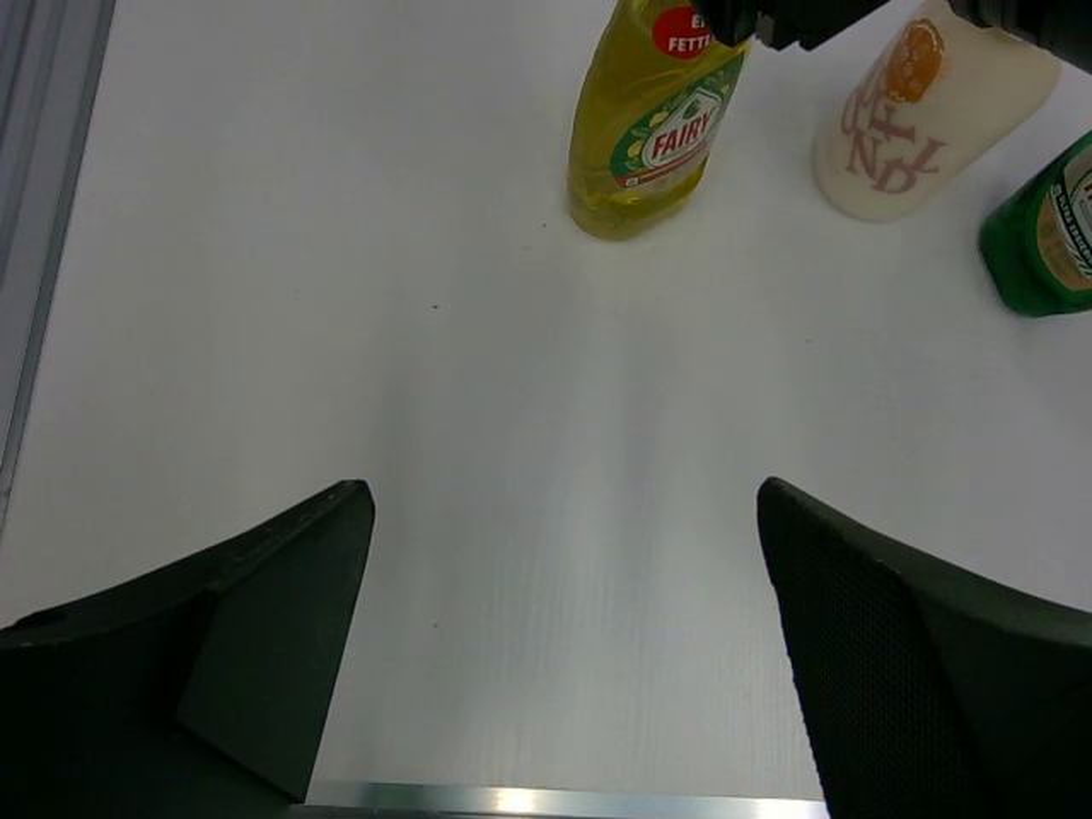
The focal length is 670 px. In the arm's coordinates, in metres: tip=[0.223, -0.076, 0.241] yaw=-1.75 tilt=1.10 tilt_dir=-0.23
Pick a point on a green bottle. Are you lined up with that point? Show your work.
Green bottle: pixel (1036, 238)
Spot straight below the gripper: (527, 535)
Offset right in the image ≈ 0.288 m
Offset up in the image ≈ 0.164 m
Image right, in the arm's axes = (cos(yaw), sin(yaw)) = (cos(-1.75), sin(-1.75)) = (-0.178, -0.984)
Image up, in the arm's axes = (-sin(yaw), cos(yaw)) = (0.984, -0.178)
Move = offset right · image right + offset up · image up = 0.288 · (-0.178, -0.984) + 0.164 · (0.984, -0.178) = (0.110, -0.313) m
New position = tip + move = (0.223, -0.076) + (0.110, -0.313) = (0.333, -0.389) m
Length of the move = √(0.110² + (-0.313)²) = 0.332 m
Lined up (within 0.02 m)? 0.332 ≥ 0.02, so no
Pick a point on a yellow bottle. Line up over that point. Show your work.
Yellow bottle: pixel (661, 81)
Spot straight below the gripper: (527, 535)
Offset right in the image ≈ 0.049 m
Offset up in the image ≈ 0.175 m
Image right, in the arm's axes = (cos(yaw), sin(yaw)) = (cos(-1.75), sin(-1.75)) = (-0.178, -0.984)
Image up, in the arm's axes = (-sin(yaw), cos(yaw)) = (0.984, -0.178)
Move = offset right · image right + offset up · image up = 0.049 · (-0.178, -0.984) + 0.175 · (0.984, -0.178) = (0.163, -0.079) m
New position = tip + move = (0.223, -0.076) + (0.163, -0.079) = (0.386, -0.155) m
Length of the move = √(0.163² + (-0.079)²) = 0.181 m
Lined up already (within 0.02 m)? 0.181 ≥ 0.02, so no
